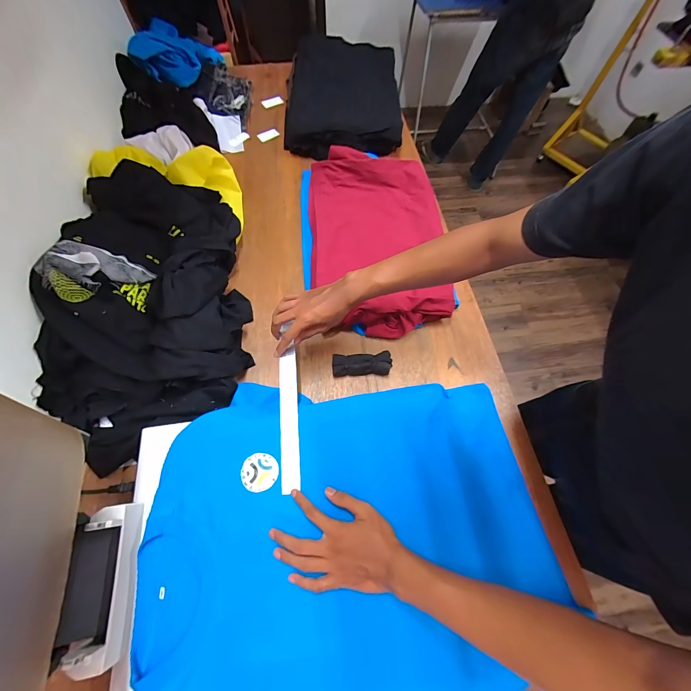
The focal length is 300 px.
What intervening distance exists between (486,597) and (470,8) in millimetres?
2426

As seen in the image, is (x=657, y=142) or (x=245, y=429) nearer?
(x=657, y=142)

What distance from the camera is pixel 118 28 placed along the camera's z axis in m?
0.942

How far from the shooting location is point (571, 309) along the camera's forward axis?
67.00 inches

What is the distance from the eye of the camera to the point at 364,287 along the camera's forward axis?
19.94 inches

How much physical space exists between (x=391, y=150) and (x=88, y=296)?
2.974 ft

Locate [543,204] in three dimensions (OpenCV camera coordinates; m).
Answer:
(0.231, -0.165, 0.355)

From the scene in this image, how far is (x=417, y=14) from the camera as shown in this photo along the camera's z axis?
1.820 m

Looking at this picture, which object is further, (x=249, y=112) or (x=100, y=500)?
(x=249, y=112)

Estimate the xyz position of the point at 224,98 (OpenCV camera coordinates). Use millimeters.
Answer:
(-393, -799, 985)

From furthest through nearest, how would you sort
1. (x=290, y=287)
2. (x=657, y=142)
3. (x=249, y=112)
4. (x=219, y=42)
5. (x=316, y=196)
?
(x=219, y=42) > (x=249, y=112) > (x=316, y=196) > (x=290, y=287) > (x=657, y=142)

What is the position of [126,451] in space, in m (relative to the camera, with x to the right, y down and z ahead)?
(-0.417, 0.203, 0.581)

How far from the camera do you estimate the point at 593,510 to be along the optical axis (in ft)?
1.545

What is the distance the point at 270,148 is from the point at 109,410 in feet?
2.840

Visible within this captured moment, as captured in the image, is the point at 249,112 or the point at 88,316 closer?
the point at 88,316

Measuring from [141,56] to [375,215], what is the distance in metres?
0.866

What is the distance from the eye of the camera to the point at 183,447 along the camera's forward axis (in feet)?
1.613

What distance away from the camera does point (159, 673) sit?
36.9cm

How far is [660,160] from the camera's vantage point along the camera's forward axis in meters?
0.236

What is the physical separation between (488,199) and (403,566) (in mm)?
2272

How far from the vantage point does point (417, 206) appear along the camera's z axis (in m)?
0.858

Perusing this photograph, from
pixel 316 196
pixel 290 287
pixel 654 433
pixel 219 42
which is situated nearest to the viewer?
pixel 654 433

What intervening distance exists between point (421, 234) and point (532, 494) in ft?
2.197
